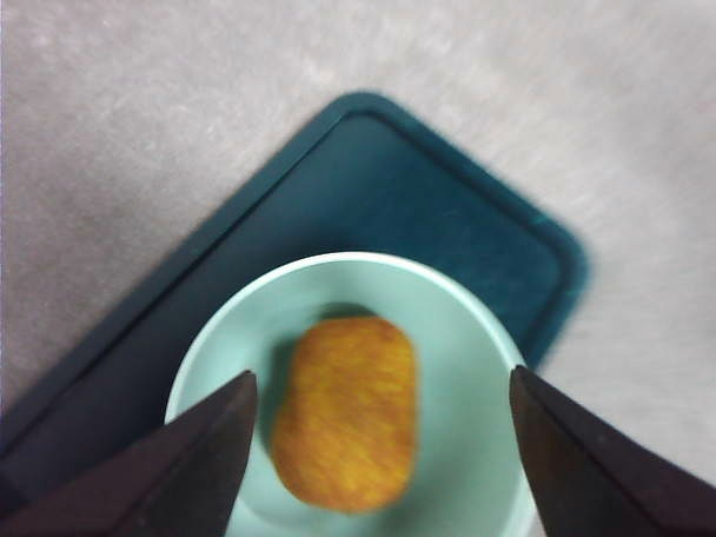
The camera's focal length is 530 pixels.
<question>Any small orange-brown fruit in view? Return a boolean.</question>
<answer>True</answer>
